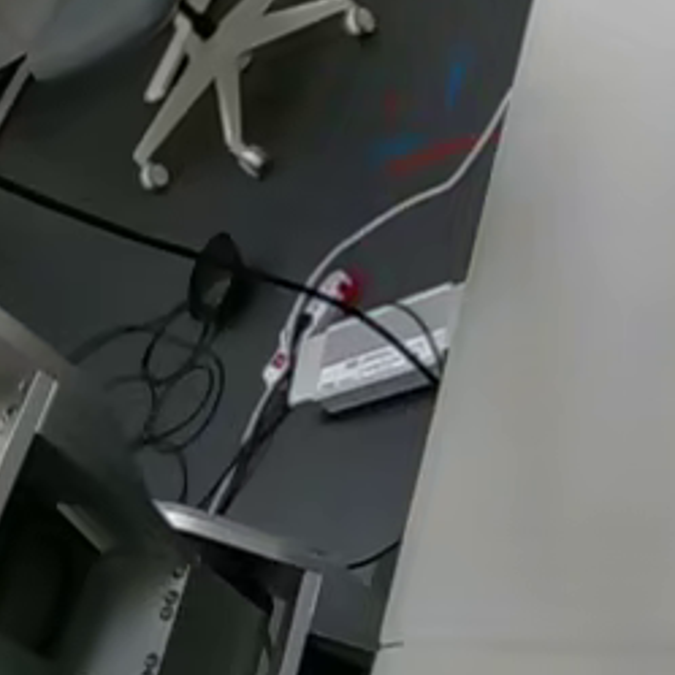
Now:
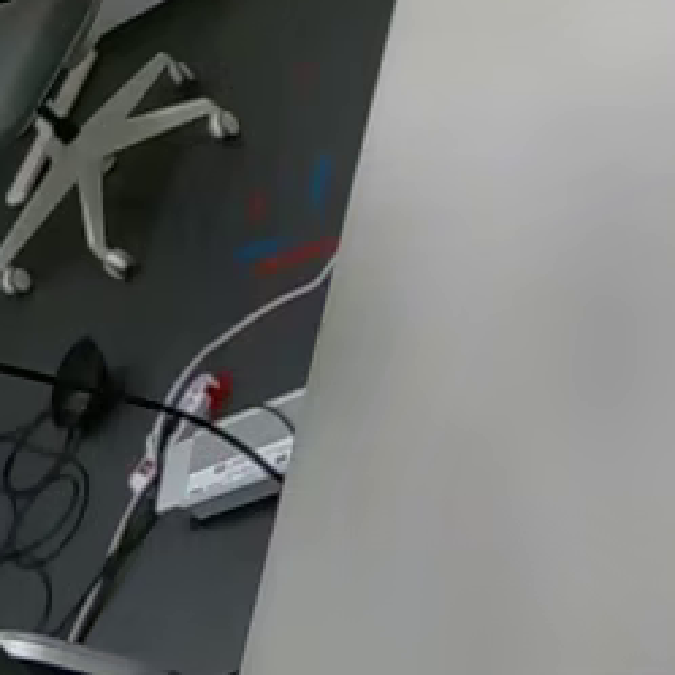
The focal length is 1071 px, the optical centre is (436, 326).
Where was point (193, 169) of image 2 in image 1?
[326, 69]
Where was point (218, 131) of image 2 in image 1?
[354, 28]
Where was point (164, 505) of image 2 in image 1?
[296, 398]
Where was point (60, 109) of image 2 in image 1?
[199, 5]
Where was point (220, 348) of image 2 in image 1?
[354, 245]
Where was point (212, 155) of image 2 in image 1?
[346, 54]
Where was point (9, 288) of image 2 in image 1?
[148, 183]
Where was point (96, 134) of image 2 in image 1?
[233, 30]
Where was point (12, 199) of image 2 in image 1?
[151, 95]
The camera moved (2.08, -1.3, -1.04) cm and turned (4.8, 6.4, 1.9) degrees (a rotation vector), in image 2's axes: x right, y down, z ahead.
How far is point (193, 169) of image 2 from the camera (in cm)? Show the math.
Same point in image 1: (326, 69)
Lens distortion: small
Corrected for the turn = (326, 69) rotated by (-4.8, -6.4, -1.9) degrees = (199, 164)
Disparity in x = 199 − 193 = 6 px, too small to triangulate
Depth ≈ 239.0 cm
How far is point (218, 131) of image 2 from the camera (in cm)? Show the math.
Same point in image 1: (354, 28)
Lens distortion: small
Corrected for the turn = (354, 28) rotated by (-4.8, -6.4, -1.9) degrees = (226, 124)
Disparity in x = 226 − 218 = 8 px, too small to triangulate
Depth ≈ 238.7 cm
